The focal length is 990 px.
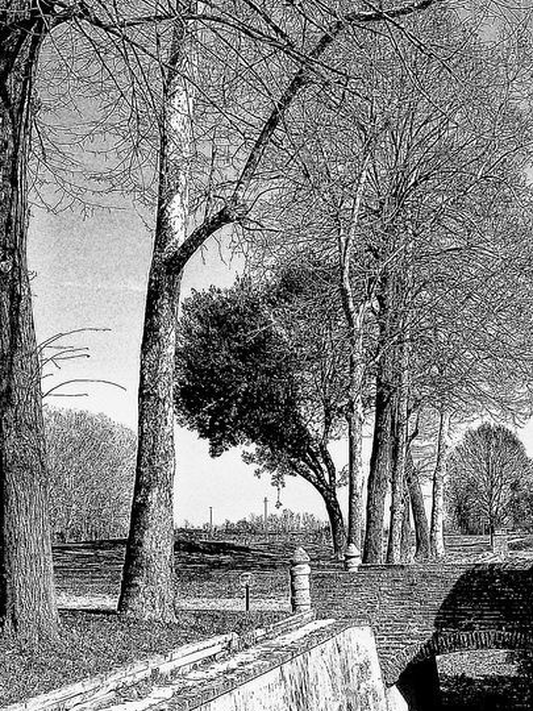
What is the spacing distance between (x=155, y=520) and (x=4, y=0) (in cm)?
561

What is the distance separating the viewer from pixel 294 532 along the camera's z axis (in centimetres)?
4046

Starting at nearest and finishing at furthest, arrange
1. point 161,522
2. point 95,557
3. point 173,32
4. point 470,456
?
1. point 173,32
2. point 161,522
3. point 95,557
4. point 470,456

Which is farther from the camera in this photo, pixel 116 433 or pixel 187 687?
pixel 116 433

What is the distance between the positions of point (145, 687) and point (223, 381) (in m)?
23.1

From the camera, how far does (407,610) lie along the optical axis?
13.1 metres

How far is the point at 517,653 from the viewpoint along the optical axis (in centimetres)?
1219

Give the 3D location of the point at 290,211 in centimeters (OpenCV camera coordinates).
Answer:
(45, -240, 1736)

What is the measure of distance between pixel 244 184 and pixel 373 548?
996cm

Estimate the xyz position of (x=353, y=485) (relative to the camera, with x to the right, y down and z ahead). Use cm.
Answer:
(163, 244, 1836)

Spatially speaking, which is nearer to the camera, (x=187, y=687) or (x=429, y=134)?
(x=187, y=687)

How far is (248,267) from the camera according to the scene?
18.0 meters

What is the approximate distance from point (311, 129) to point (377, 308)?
981cm

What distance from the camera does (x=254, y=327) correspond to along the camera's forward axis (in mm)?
27775

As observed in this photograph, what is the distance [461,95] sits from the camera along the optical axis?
689 inches

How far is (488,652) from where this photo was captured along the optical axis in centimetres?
1250

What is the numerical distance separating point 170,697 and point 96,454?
54093 millimetres

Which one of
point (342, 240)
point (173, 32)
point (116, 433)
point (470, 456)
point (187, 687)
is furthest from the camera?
point (116, 433)

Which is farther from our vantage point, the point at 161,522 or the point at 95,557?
the point at 95,557

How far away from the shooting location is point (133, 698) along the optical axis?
562 centimetres

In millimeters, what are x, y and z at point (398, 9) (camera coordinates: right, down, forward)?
(1116, -2820, 8560)

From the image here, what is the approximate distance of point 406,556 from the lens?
73.9ft

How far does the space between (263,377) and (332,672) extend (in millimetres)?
18892
